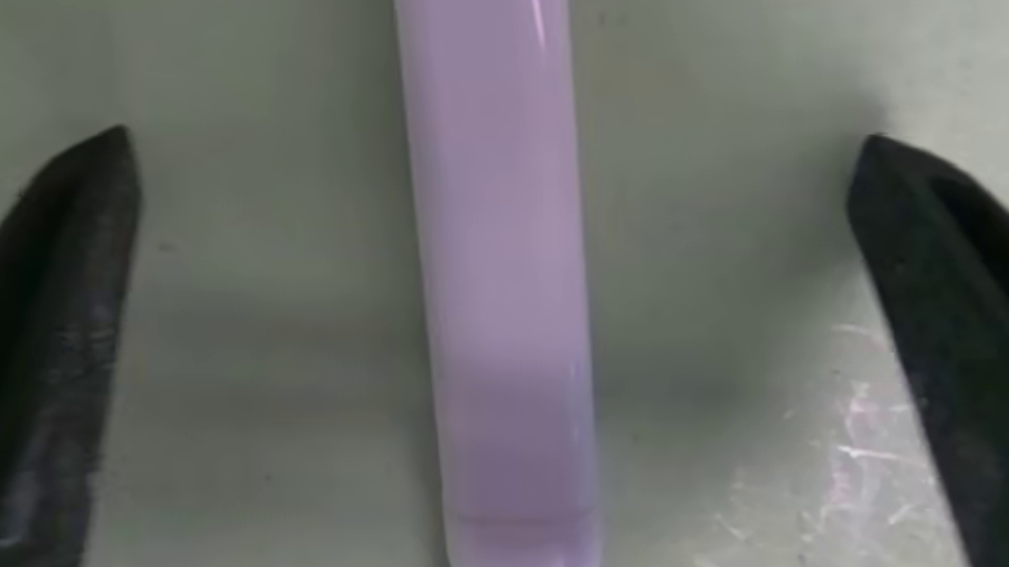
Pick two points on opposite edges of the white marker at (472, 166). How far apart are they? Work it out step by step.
Physical span: about 1.6 cm
Opposite edges: (411, 172), (578, 158)
Span in pixels = sqrt((578 - 411)^2 + (172 - 158)^2) = 168 px
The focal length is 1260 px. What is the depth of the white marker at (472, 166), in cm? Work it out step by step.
Distance = focal length * physical span / span in pixels = 1260 * 1.6 / 168 = 12.0 cm
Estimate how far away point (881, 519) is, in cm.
13.7
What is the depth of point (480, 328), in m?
0.119
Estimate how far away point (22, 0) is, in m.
0.126
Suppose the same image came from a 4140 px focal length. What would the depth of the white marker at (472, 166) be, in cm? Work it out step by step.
Distance = focal length * physical span / span in pixels = 4140 * 1.6 / 168 = 39.4 cm
